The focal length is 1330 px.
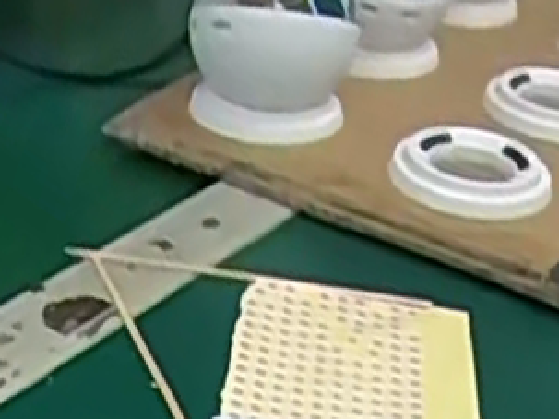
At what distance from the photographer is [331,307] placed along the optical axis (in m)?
0.529

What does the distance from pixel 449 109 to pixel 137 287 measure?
0.953 ft

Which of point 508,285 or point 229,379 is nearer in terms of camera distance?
point 229,379

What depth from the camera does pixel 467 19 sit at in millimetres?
864

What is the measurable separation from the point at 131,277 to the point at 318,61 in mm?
176

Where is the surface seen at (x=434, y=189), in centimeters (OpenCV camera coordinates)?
(7.1, -0.9, 61.0)

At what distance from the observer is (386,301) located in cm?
53.4

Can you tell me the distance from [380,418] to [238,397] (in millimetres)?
51

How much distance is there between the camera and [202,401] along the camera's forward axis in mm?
459

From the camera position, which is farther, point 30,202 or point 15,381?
point 30,202

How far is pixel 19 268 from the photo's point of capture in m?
0.872

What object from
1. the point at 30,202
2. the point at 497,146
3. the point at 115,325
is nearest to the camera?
the point at 115,325

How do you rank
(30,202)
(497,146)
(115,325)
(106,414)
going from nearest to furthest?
(106,414)
(115,325)
(497,146)
(30,202)

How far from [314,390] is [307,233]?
0.461ft

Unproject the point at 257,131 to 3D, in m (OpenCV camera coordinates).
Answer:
(-0.011, -0.038, 0.649)

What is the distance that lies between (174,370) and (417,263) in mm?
153

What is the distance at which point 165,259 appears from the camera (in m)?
0.549

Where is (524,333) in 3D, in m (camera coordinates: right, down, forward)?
(0.102, 0.052, 0.555)

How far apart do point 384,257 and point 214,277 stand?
3.52 inches

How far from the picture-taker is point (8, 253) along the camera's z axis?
86.7 centimetres

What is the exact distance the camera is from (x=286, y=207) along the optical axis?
0.610 m

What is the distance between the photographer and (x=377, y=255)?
0.596 m

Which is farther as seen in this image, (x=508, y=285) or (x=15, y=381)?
(x=508, y=285)
